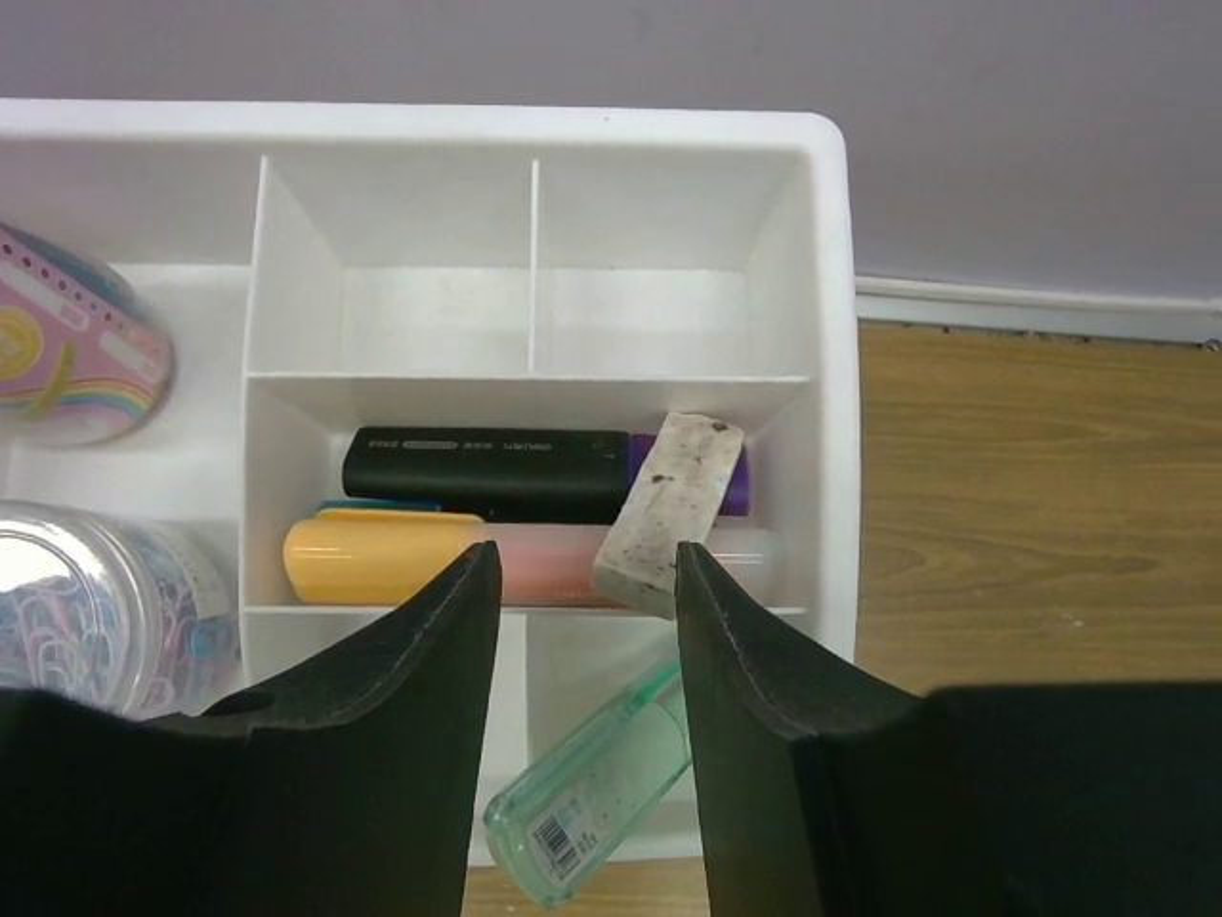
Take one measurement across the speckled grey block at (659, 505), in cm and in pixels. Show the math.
True size ~ 2.0 cm
Edges: (630, 491), (710, 531)
Size in pixels = sqrt((710 - 630)**2 + (531 - 491)**2) = 89 px
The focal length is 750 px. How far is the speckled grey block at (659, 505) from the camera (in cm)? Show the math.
Depth = focal length * true size / size in pixels = 750 * 2.0 / 89 = 16.9 cm
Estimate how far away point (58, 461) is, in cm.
20.7
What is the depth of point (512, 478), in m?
0.191
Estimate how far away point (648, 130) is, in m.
0.165
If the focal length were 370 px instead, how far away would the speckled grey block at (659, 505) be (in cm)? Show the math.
Depth = focal length * true size / size in pixels = 370 * 2.0 / 89 = 8.3 cm
